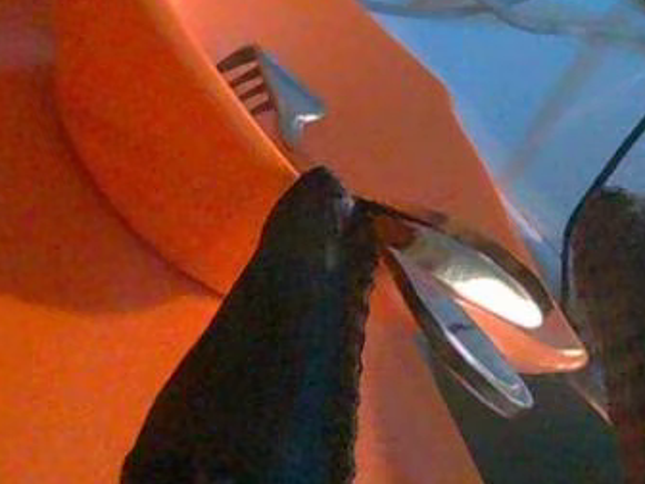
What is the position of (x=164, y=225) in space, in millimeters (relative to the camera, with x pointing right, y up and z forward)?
(-33, 4, 168)

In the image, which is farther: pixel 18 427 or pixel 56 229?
pixel 56 229

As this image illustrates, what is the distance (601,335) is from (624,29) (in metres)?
0.480

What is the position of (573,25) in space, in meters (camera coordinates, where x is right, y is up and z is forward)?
(0.170, 0.146, 0.499)

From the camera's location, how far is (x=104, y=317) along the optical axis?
15.9cm

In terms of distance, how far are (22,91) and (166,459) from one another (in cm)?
13.2

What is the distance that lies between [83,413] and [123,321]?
23 mm

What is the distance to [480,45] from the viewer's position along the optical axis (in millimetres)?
501

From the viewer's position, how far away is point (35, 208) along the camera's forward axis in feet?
0.525

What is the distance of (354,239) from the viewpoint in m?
0.090

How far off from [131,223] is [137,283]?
1.4cm

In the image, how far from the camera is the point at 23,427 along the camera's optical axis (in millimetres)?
131

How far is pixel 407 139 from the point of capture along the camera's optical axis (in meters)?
0.279

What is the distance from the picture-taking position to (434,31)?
1.619 ft

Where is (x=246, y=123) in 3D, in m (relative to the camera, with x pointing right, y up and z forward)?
(-0.012, 0.018, 0.121)

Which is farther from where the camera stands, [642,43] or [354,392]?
[642,43]

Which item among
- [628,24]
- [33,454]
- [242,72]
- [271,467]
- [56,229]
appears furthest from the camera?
[628,24]

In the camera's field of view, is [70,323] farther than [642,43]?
No

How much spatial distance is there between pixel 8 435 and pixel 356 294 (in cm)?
7.3

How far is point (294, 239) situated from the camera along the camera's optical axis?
83 millimetres

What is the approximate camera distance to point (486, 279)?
113mm

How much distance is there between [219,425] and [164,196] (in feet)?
0.324

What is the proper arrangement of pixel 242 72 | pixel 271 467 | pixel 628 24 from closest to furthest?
pixel 271 467
pixel 242 72
pixel 628 24
